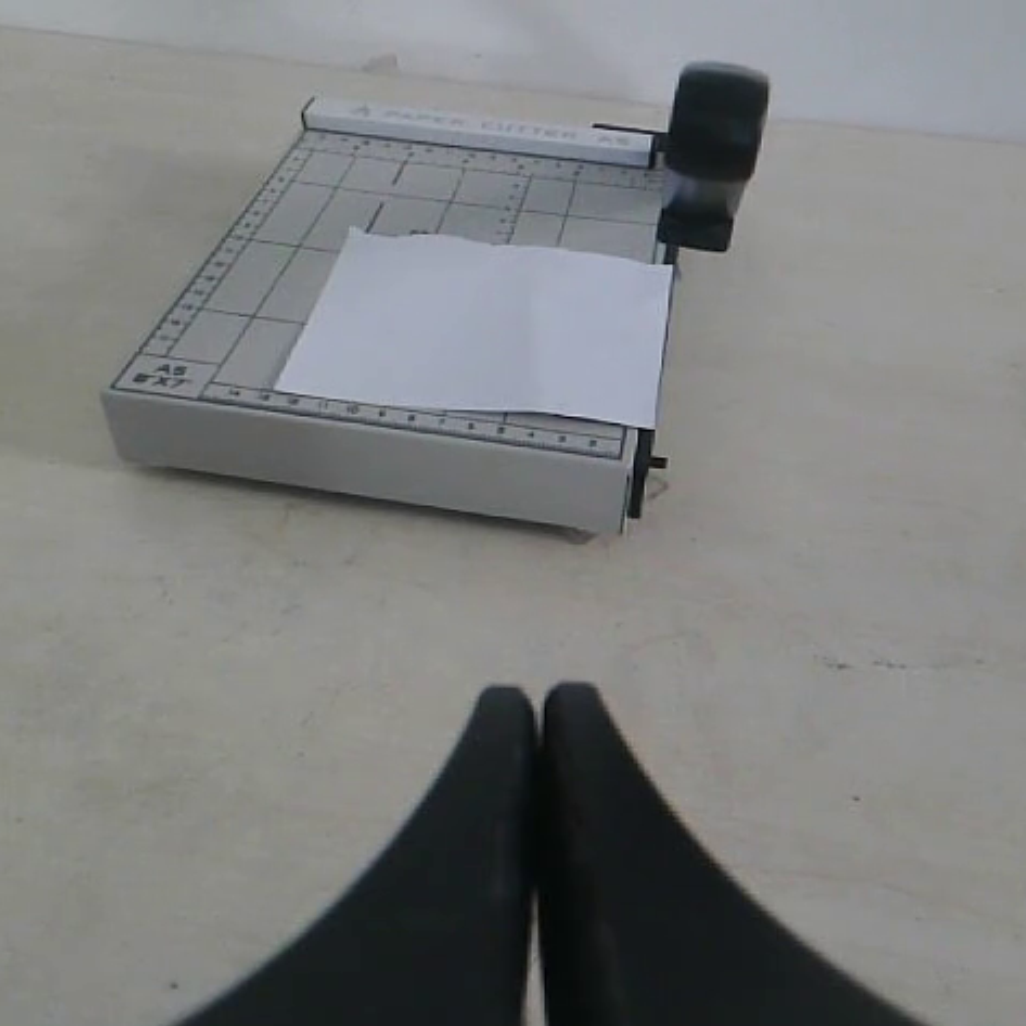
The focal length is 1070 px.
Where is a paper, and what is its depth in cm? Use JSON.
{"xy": [428, 319], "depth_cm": 39.3}
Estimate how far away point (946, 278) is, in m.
0.498
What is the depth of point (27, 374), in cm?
42.2
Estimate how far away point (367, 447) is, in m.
0.352
